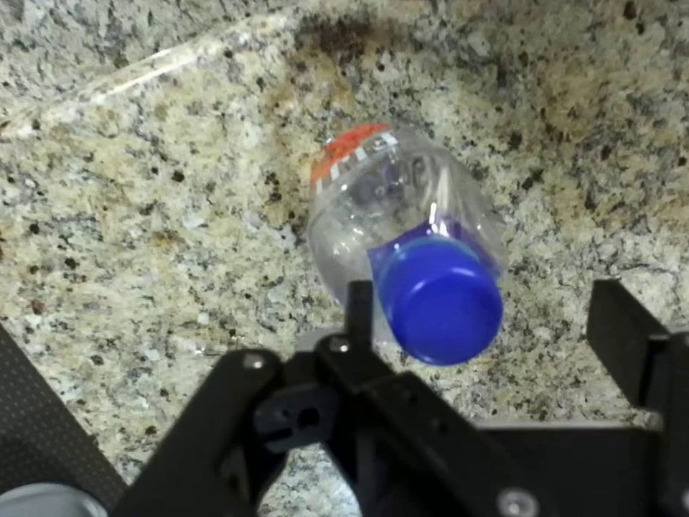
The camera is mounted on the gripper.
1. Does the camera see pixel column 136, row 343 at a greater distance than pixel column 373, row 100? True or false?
true
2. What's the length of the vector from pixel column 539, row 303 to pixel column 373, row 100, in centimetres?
16.6 cm
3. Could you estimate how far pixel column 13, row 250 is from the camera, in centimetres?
30.5 cm
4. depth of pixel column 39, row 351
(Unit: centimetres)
32.6 cm
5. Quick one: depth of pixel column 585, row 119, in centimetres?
29.2 cm
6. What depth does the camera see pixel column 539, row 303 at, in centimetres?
33.1 cm
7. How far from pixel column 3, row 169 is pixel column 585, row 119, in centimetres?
31.5 cm
